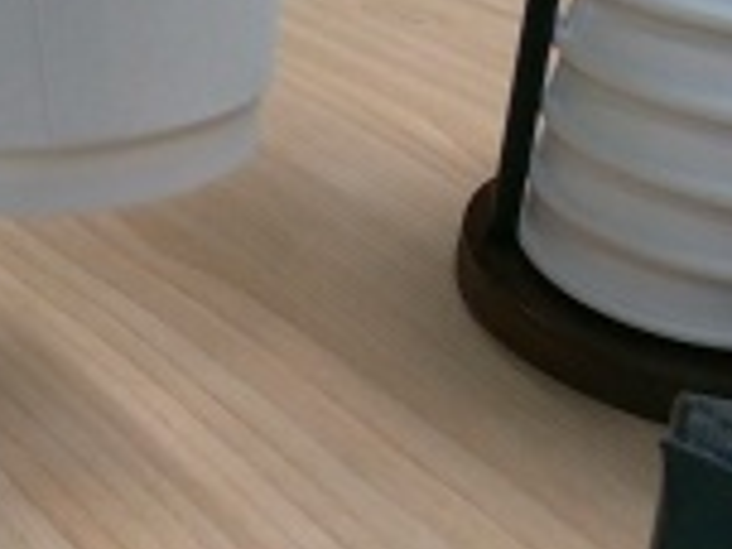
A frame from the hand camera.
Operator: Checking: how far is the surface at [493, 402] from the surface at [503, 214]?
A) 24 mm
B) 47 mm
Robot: B)
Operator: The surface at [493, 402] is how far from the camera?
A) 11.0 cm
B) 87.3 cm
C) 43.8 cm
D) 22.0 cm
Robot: D)
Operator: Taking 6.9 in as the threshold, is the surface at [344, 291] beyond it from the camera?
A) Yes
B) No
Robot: A)
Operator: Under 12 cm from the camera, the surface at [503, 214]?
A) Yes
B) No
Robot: B)
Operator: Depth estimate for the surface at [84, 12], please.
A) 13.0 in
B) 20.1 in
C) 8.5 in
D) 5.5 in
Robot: D)
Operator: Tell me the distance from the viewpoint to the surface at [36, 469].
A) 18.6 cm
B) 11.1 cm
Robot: A)
